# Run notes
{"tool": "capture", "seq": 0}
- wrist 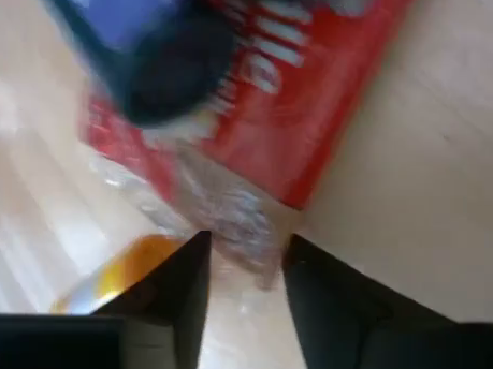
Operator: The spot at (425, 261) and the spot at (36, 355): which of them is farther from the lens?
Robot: The spot at (425, 261).
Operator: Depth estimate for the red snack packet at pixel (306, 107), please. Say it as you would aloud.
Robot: Nine centimetres.
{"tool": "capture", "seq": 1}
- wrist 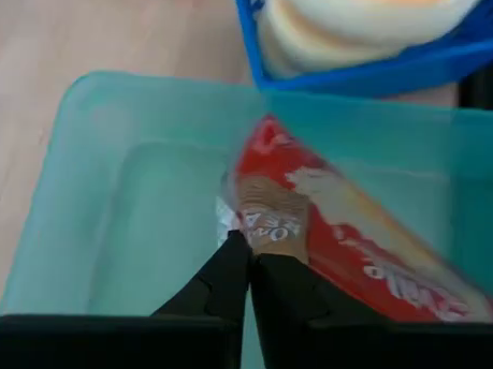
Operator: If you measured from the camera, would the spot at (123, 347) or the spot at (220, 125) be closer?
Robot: The spot at (123, 347).
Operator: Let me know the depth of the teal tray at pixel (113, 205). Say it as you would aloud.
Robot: Twenty-two centimetres.
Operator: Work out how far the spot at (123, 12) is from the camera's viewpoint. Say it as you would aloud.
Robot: Twenty-six centimetres.
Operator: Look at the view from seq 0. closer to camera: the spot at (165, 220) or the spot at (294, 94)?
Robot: The spot at (294, 94).
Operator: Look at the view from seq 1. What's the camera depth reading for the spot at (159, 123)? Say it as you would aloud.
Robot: Twenty-four centimetres.
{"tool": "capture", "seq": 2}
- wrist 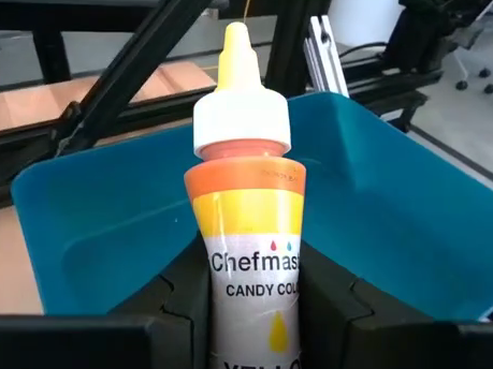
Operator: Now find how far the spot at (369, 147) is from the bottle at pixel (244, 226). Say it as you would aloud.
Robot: Twenty-three centimetres.
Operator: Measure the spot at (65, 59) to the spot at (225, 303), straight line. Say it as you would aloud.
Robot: One hundred twelve centimetres.
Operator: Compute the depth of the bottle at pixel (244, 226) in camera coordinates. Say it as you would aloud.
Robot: Eight centimetres.
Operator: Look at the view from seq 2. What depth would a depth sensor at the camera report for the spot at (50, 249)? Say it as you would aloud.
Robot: Twenty centimetres.
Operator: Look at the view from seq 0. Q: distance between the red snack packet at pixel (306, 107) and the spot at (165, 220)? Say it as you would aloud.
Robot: Eight centimetres.
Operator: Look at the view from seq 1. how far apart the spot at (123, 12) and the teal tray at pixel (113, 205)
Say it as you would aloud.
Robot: Sixteen centimetres.
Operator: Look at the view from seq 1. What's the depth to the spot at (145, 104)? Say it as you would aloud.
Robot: Twenty-four centimetres.
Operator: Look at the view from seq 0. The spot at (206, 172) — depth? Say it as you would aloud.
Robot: Eleven centimetres.
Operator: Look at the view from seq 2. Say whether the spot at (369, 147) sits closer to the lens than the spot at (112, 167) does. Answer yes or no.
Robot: No.
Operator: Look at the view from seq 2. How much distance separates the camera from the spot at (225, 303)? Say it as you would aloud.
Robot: Eight centimetres.
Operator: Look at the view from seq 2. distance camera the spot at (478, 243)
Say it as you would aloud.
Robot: Twenty-four centimetres.
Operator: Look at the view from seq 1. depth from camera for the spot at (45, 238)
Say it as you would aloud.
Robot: Twenty-one centimetres.
